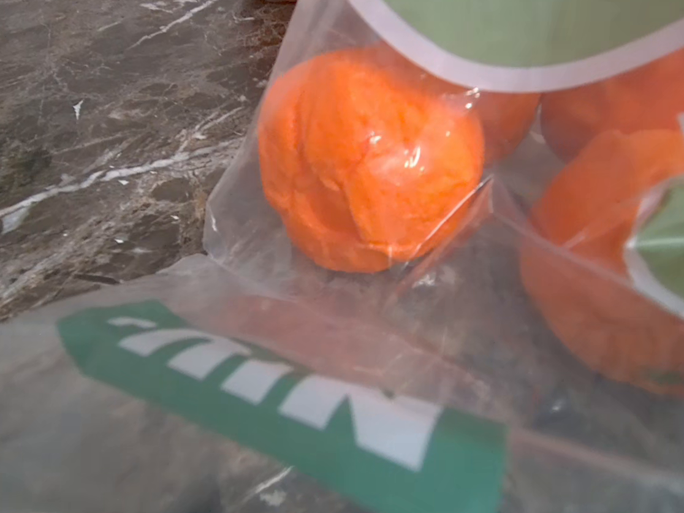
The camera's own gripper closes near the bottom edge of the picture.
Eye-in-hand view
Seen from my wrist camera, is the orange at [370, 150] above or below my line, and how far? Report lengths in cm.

6.5 up

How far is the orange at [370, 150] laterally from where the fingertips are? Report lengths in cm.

1.0 right

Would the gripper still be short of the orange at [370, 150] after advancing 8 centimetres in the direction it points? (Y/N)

N.

